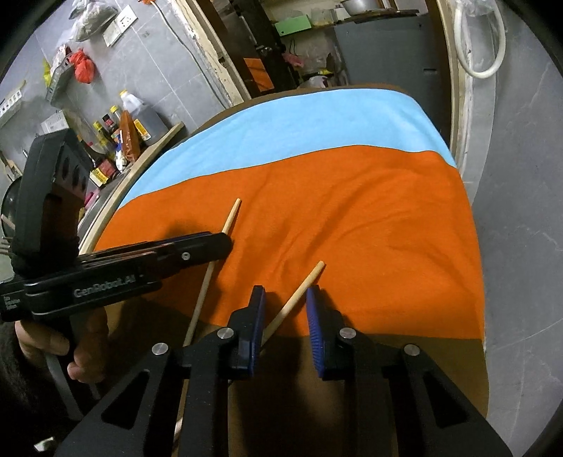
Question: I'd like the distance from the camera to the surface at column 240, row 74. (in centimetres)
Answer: 54.2

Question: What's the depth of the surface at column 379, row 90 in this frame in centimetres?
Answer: 22.3

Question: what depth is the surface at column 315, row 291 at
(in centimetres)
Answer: 11.0

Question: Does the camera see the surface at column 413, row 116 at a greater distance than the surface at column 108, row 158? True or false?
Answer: false

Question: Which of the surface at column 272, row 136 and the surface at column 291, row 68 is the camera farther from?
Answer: surface at column 291, row 68

